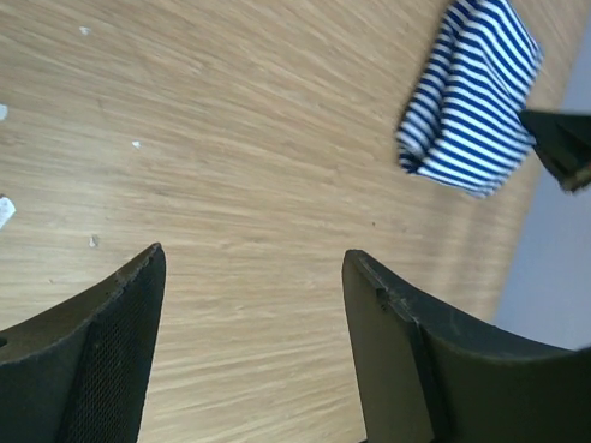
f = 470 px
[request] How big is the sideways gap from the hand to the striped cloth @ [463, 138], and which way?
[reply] right 0.190 meters
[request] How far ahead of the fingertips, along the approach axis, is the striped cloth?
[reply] 0.245 meters
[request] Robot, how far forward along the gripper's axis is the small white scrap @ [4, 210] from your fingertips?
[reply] 0.048 meters
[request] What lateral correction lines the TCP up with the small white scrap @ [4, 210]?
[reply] left 0.113 meters
